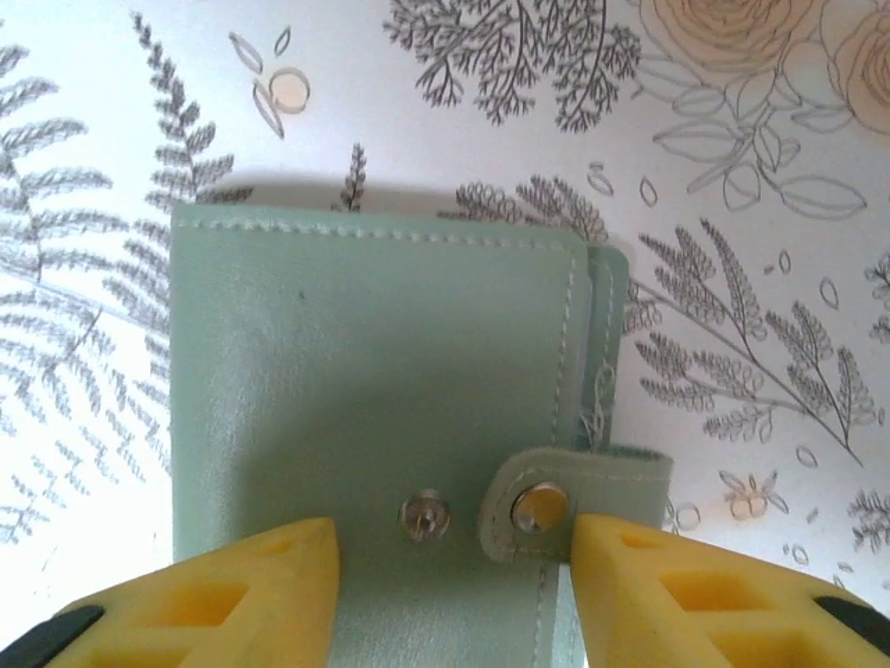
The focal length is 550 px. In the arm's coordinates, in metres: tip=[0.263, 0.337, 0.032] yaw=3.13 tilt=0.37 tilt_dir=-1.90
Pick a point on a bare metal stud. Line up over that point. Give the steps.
Bare metal stud: pixel (424, 517)
Going straight down, the gripper lands at: (452, 527)
Gap right in the image ≈ -0.005 m
Gap up in the image ≈ 0.003 m
Image right, in the arm's axes = (cos(yaw), sin(yaw)) = (cos(3.13), sin(3.13)) = (-1.000, 0.012)
Image up, in the arm's axes = (-sin(yaw), cos(yaw)) = (-0.012, -1.000)
Move = gap right × image right + gap up × image up = -0.005 × (-1.000, 0.012) + 0.003 × (-0.012, -1.000) = (0.005, -0.003) m
Target = tip + move = (0.263, 0.337) + (0.005, -0.003) = (0.268, 0.334) m
Length of the move = √(0.005² + (-0.003)²) = 0.006 m
Lined up before the move (within 0.02 m)? 0.006 < 0.02, so yes
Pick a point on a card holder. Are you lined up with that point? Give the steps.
Card holder: pixel (360, 376)
Going straight down, the gripper lands at: (452, 527)
Gap right in the image ≈ -0.015 m
Gap up in the image ≈ 0.028 m
Image right, in the arm's axes = (cos(yaw), sin(yaw)) = (cos(3.13), sin(3.13)) = (-1.000, 0.012)
Image up, in the arm's axes = (-sin(yaw), cos(yaw)) = (-0.012, -1.000)
Move = gap right × image right + gap up × image up = -0.015 × (-1.000, 0.012) + 0.028 × (-0.012, -1.000) = (0.015, -0.028) m
Target = tip + move = (0.263, 0.337) + (0.015, -0.028) = (0.278, 0.309) m
Length of the move = √(0.015² + (-0.028)²) = 0.032 m
Lined up (within 0.02 m)? 0.032 ≥ 0.02, so no
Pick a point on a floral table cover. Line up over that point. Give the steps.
Floral table cover: pixel (84, 141)
Going straight down, the gripper lands at: (452, 527)
Gap right in the image ≈ -0.064 m
Gap up in the image ≈ 0.070 m
Image right, in the arm's axes = (cos(yaw), sin(yaw)) = (cos(3.13), sin(3.13)) = (-1.000, 0.012)
Image up, in the arm's axes = (-sin(yaw), cos(yaw)) = (-0.012, -1.000)
Move = gap right × image right + gap up × image up = -0.064 × (-1.000, 0.012) + 0.070 × (-0.012, -1.000) = (0.063, -0.071) m
Target = tip + move = (0.263, 0.337) + (0.063, -0.071) = (0.326, 0.266) m
Length of the move = √(0.063² + (-0.071)²) = 0.095 m
Lined up before the move (within 0.02 m)? 0.095 ≥ 0.02, so no
